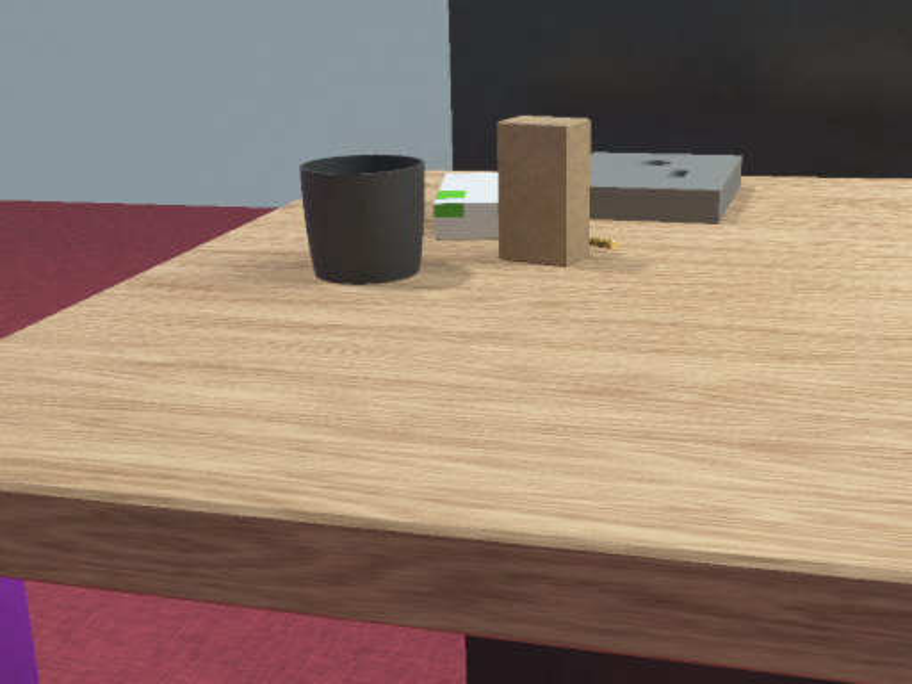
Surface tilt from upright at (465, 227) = 0°
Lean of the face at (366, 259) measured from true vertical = 7°
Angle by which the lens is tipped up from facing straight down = 73°
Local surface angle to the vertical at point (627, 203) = 0°
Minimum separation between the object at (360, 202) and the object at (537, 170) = 3 cm
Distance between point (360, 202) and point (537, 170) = 8 cm
